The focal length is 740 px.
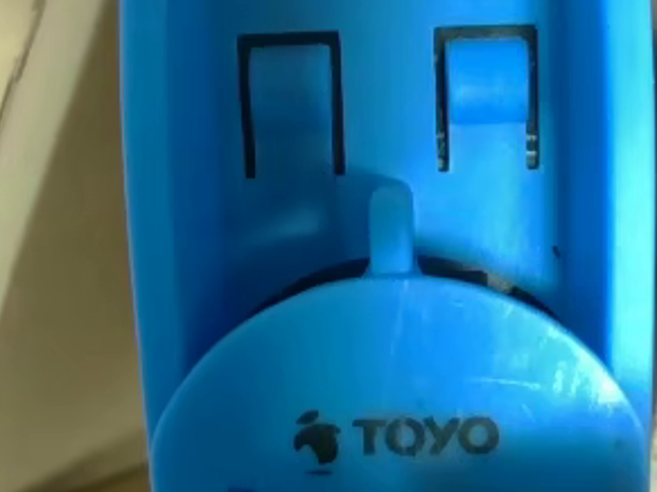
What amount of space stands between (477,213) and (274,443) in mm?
31

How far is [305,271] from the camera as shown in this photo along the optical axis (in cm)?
7.9

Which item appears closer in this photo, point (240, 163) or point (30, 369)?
point (240, 163)

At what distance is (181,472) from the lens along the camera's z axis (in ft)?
0.241

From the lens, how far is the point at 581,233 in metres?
0.073

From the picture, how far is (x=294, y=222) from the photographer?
3.16 inches

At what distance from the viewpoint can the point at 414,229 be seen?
77 millimetres

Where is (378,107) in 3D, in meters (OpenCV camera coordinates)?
(0.005, -0.015, 0.079)

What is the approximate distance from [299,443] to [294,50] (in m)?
0.042

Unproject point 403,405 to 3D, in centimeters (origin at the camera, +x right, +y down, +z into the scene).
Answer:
(0.7, 1.5, 6.9)

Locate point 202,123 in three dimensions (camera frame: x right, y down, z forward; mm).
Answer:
(-13, -13, 80)

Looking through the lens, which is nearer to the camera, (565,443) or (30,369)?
(565,443)

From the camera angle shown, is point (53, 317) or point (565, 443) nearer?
point (565, 443)

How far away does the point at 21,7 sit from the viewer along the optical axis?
27.8 centimetres

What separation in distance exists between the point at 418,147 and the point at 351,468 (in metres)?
0.034

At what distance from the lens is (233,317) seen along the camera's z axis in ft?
0.261

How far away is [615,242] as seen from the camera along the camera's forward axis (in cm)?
7.1

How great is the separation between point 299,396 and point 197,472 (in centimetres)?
1.3

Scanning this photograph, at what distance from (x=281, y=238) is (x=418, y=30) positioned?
0.027 m

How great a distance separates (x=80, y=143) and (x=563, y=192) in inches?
4.85

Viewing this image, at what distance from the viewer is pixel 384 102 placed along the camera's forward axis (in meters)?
0.079
